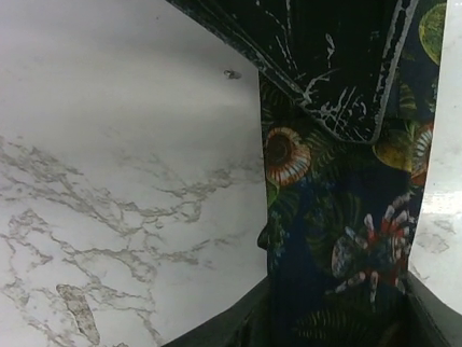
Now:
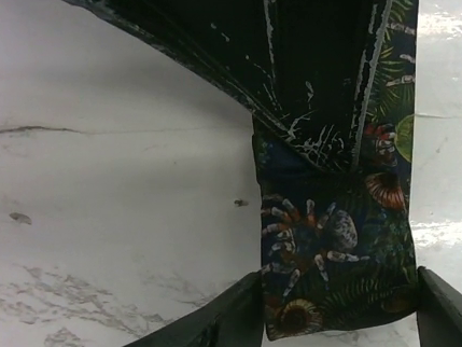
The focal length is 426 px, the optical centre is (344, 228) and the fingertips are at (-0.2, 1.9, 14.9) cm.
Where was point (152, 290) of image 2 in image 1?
[128, 173]
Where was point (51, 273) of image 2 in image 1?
[14, 143]
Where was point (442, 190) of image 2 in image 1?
out of view
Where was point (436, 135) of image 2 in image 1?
out of view
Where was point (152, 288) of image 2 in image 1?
[128, 171]
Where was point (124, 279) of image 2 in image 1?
[96, 158]
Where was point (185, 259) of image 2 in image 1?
[166, 138]
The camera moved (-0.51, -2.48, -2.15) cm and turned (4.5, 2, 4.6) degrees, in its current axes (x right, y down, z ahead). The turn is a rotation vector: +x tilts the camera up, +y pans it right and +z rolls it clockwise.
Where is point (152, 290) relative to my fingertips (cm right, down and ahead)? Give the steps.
In image 1: (128, 173)
Lens distortion: small
With the camera's turn undone = (128, 173) rotated by (-4.5, -2, -4.6) degrees = (108, 224)
Shift in y = 224 - 290 = -66 px
Pixels from centre = 224 - 228 = -4 px
Depth = (focal length * move down - pixels from centre * move ahead) / shift = (426 * (-2.48) - (-4) * (-2.15)) / (-66) = (-1056.48 - 8.6) / (-66) = -1065.08 / (-66) = 16.1 cm
Right of the camera = (x - centre x) * depth / focal length = (152 - 344) * 16.1 / 426 = -7.3 cm
Down from the camera = (y - centre y) * depth / focal length = (290 - 228) * 16.1 / 426 = 2.3 cm
From the fingertips = (right, down, depth) - fingertips = (-7.3, 2.3, 16.1) - (-0.2, 1.9, 14.9) = (-7.1, 0.4, 1.2) cm
Between the fingers? no
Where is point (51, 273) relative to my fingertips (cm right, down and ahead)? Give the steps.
In image 1: (14, 143)
Lens distortion: small
With the camera's turn undone = (14, 143) rotated by (-4.5, -2, -4.6) degrees = (-11, 203)
Shift in y = 203 - 273 = -70 px
Pixels from centre = 203 - 228 = -25 px
Depth = (focal length * move down - pixels from centre * move ahead) / shift = (426 * (-2.48) - (-25) * (-2.15)) / (-70) = (-1056.48 - 53.75) / (-70) = -1110.23 / (-70) = 15.9 cm
Right of the camera ≈ -11.1 cm
Down from the camera ≈ 1.7 cm
From the fingertips = (right, down, depth) - fingertips = (-11.1, 1.7, 15.9) - (-0.2, 1.9, 14.9) = (-10.9, -0.2, 1.0) cm
Between the fingers? no
